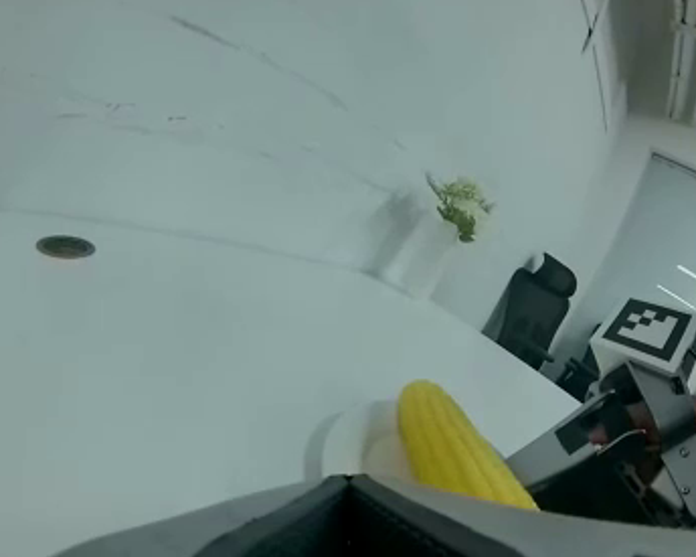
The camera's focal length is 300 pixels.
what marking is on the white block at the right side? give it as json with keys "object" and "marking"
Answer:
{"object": "white block", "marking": "black and white square fiducial tag"}
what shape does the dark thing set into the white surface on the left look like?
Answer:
a flattened oval
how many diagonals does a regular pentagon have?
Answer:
five diagonals
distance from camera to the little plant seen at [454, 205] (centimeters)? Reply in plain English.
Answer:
It's roughly 72.6 centimetres from the lens.
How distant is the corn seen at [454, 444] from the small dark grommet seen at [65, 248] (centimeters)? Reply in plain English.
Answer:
I get 44.0 centimetres.
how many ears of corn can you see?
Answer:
there is one ear of corn.
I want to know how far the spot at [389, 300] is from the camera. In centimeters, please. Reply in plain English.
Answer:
Roughly 65.1 centimetres.
